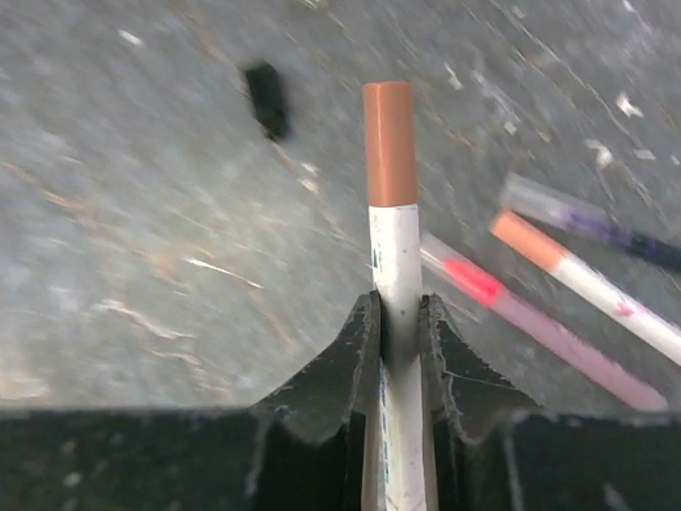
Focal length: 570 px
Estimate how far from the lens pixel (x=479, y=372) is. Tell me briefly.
Maybe 91 millimetres.
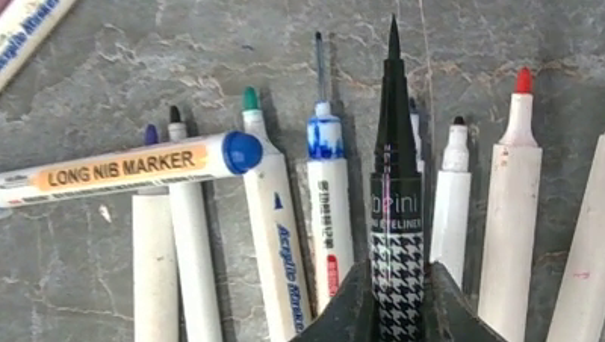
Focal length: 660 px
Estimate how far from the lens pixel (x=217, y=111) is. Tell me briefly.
Maybe 201 millimetres.
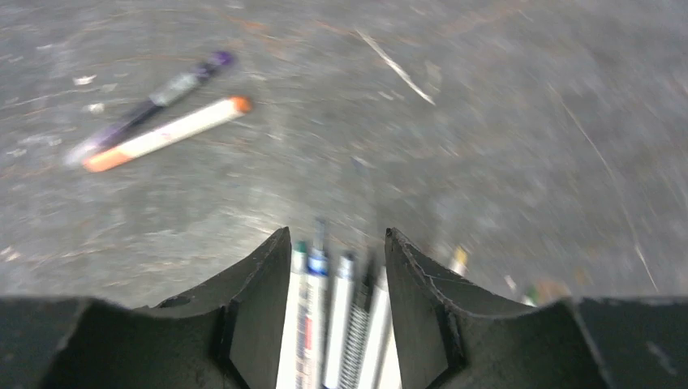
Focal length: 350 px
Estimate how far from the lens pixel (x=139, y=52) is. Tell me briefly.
Maybe 256 millimetres.
